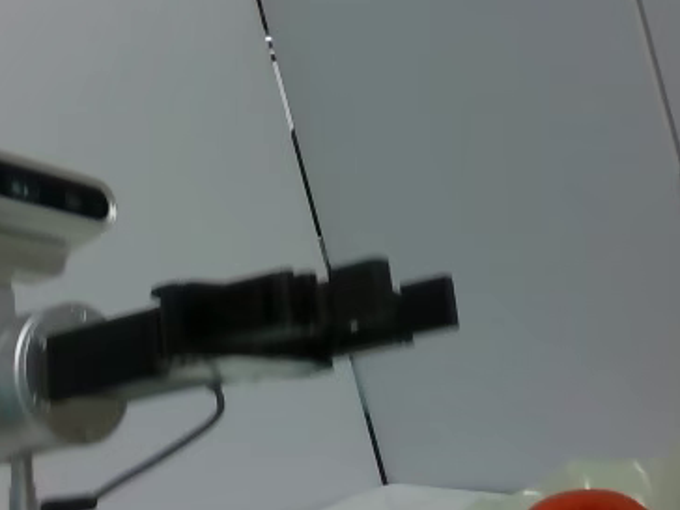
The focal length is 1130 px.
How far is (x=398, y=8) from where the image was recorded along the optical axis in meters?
0.848

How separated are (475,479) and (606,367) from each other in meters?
0.192

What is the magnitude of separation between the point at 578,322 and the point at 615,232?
3.02 inches

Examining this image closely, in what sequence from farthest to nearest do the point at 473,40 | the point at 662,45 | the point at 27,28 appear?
the point at 27,28 → the point at 473,40 → the point at 662,45

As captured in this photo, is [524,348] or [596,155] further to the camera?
[524,348]

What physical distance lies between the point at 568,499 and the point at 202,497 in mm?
444

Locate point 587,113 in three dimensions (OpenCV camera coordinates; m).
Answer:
(0.158, -0.091, 0.721)

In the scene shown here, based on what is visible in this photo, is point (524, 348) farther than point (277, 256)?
No

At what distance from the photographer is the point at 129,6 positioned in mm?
946

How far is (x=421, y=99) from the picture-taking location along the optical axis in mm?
852

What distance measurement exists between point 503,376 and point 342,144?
240 millimetres

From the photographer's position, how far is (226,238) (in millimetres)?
964

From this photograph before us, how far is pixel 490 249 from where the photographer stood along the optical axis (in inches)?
32.50

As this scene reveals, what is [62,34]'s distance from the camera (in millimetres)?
917

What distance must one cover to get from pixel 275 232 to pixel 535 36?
0.330 meters

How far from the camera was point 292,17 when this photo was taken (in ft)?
3.168

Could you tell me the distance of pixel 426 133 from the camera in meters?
0.855

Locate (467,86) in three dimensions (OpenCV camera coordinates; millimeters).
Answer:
(92, -120, 806)

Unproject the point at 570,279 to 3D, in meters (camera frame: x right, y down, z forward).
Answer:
(0.155, 0.016, 0.767)

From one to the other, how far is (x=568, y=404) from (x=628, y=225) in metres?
0.149

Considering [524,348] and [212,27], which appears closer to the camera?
[524,348]

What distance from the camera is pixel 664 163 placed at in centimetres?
68.2

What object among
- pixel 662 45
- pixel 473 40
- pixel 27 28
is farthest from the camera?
pixel 27 28
